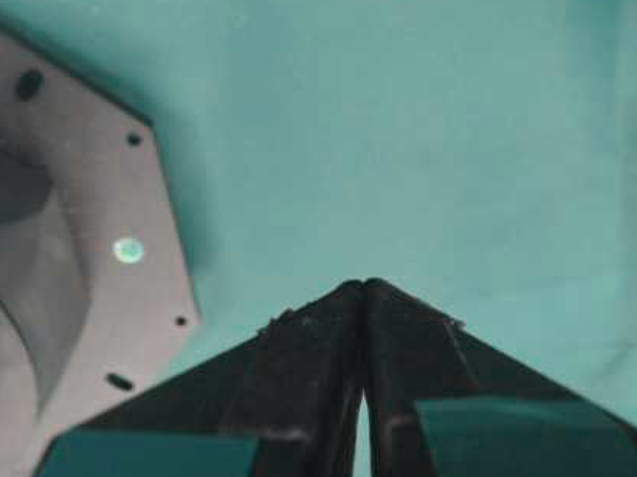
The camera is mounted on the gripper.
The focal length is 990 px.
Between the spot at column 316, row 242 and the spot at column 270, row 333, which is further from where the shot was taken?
spot at column 316, row 242

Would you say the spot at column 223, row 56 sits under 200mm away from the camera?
No

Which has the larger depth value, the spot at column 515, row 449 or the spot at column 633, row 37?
spot at column 633, row 37

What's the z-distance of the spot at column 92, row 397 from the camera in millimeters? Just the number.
420

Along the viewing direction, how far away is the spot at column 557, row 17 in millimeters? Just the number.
367

